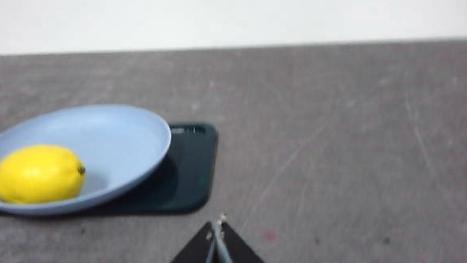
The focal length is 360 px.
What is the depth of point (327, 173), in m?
0.36
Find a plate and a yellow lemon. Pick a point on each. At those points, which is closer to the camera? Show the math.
Plate: at (121, 142), depth ≈ 41.7 cm
Yellow lemon: at (38, 173), depth ≈ 29.8 cm
Compare the depths: 29.8 < 41.7
Closer: yellow lemon
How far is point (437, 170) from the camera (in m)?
0.35
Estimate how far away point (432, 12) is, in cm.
68.2
